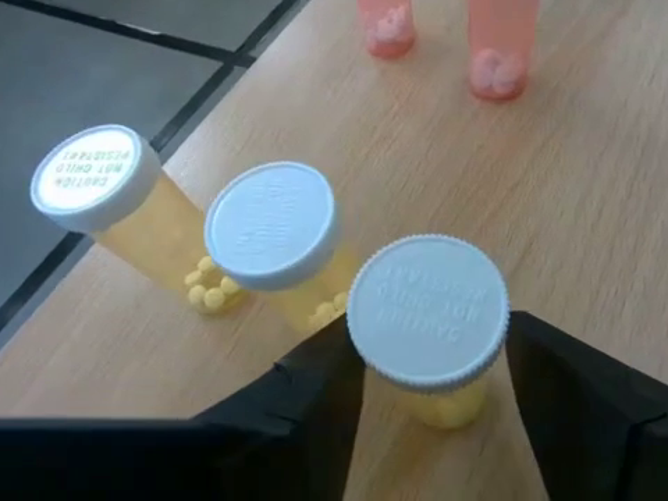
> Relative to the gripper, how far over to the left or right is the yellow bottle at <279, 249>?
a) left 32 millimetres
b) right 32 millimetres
a
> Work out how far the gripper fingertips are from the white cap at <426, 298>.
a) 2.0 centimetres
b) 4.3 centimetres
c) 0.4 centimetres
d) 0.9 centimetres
b
